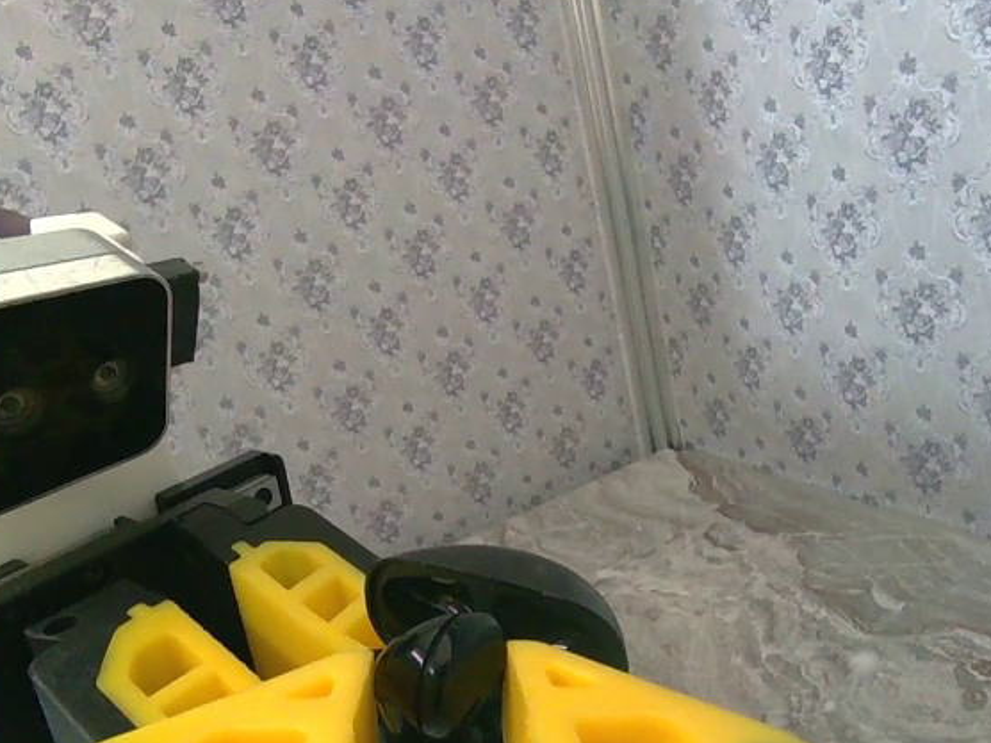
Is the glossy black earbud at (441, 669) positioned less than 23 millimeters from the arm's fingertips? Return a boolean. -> True
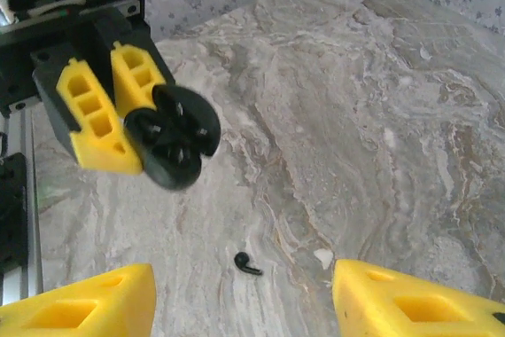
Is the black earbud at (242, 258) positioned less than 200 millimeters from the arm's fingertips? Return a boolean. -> False
